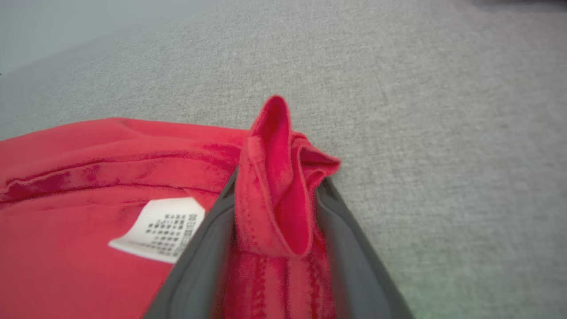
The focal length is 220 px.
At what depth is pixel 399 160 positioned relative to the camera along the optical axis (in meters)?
0.091

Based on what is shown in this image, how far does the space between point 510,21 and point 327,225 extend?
16.6 centimetres

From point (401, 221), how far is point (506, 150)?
0.176 feet

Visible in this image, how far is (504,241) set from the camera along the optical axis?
7.0 centimetres

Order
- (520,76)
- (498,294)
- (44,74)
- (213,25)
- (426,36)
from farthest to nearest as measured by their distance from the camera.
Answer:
(44,74), (213,25), (426,36), (520,76), (498,294)

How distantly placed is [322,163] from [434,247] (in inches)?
1.99

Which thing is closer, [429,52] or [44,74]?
[429,52]

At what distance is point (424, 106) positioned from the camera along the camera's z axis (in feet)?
0.333

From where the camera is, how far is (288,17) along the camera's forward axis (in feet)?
0.576

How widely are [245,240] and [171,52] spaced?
184mm

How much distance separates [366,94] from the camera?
112 millimetres

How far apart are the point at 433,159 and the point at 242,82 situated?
11.3cm

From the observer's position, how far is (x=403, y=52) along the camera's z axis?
4.85 inches

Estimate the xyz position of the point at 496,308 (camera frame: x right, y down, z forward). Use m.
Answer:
(0.066, 0.047, 0.062)

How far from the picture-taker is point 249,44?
164 millimetres

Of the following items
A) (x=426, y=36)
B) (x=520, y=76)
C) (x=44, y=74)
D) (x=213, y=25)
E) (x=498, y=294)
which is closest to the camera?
(x=498, y=294)

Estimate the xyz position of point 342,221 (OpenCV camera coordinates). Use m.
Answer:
(0.021, 0.023, 0.076)

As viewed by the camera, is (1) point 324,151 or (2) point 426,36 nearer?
(1) point 324,151

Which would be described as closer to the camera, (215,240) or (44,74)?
(215,240)

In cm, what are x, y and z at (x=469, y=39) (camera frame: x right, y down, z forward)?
(10.8, -6.7, 11.9)

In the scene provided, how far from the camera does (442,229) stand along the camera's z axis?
0.075 metres

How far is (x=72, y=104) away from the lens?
17.9 cm

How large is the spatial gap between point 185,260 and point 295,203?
42 mm
